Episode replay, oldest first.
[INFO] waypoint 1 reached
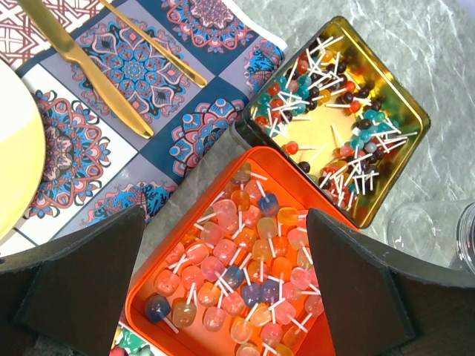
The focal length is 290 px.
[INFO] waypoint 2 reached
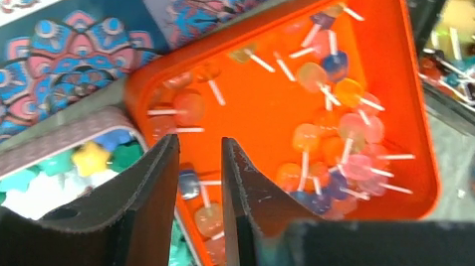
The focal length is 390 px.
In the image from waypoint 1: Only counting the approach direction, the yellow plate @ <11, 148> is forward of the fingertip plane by 3.4 inches.
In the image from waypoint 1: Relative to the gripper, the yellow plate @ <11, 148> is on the left.
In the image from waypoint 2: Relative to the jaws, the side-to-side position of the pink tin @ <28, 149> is 3.8 inches to the left.
